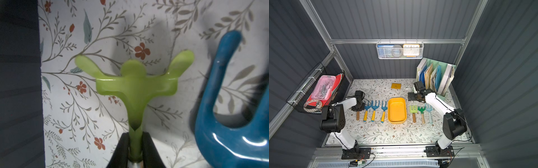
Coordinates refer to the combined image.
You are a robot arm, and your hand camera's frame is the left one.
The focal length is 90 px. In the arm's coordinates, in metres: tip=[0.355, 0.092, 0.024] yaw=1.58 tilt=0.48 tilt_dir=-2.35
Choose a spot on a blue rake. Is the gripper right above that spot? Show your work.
Blue rake: at (224, 137)
Spot straight below the gripper: (137, 130)
Error right in the picture ≈ 0.073 m
Error up in the picture ≈ 0.012 m (measured in the arm's xy plane; from this camera angle, the point appears below the landing spot)
Picture right, in the arm's axes = (cos(yaw), sin(yaw)) = (cos(1.58), sin(1.58)) = (-0.009, 1.000)
Picture up, in the arm's axes = (-sin(yaw), cos(yaw)) = (-1.000, -0.009)
Move = error right × picture right + error up × picture up = 0.073 × (-0.009, 1.000) + 0.012 × (-1.000, -0.009) = (-0.013, 0.073) m
Target = tip + move = (0.355, 0.092) + (-0.013, 0.073) = (0.342, 0.165) m
Length of the move = √((-0.013)² + 0.073²) = 0.074 m
Lined up (within 0.02 m)? 0.074 ≥ 0.02, so no
